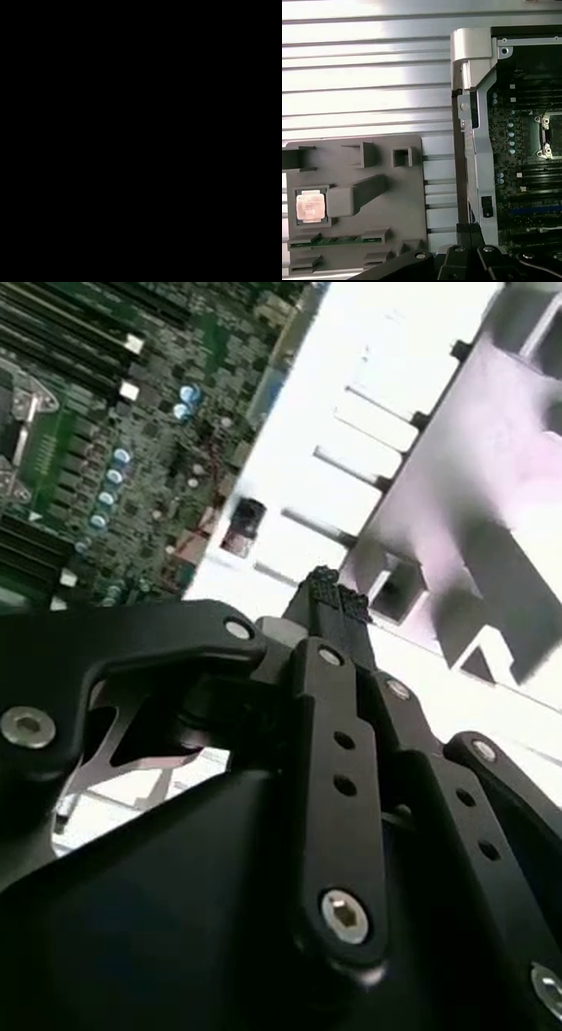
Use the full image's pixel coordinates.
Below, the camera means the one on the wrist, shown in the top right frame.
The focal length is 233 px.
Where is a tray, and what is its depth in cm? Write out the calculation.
Position in the image: (385, 203)
Opposite edges: (288, 208), (425, 199)
Apparent span = √((425 − 288)² + (208 − 199)²) = 137 px
Real span ≈ 22.0 cm
Depth = focal length × real span ÷ apparent span = 233 × 22.0 ÷ 137 = 37.4 cm
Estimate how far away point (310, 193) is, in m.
0.36
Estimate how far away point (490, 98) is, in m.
0.36
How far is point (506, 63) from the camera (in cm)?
28.9
